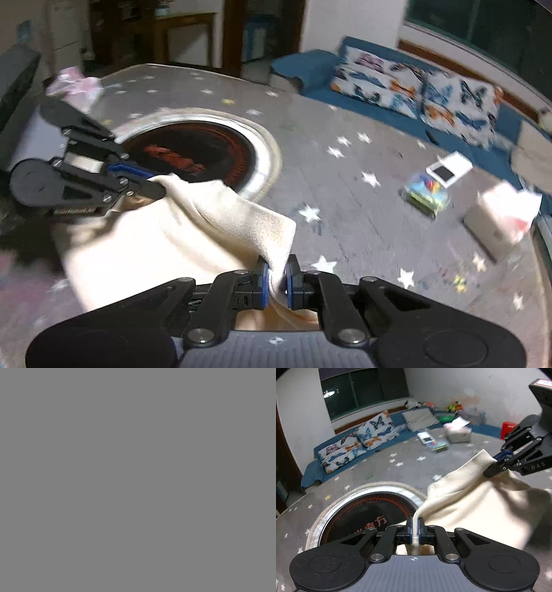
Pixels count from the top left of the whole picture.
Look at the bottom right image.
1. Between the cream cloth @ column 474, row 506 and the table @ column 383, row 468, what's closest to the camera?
The cream cloth.
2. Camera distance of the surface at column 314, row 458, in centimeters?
About 147.7 cm.
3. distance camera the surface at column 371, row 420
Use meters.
About 1.679 m.
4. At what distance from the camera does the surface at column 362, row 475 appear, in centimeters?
About 38.9 cm.
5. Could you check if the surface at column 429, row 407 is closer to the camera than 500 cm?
Yes.
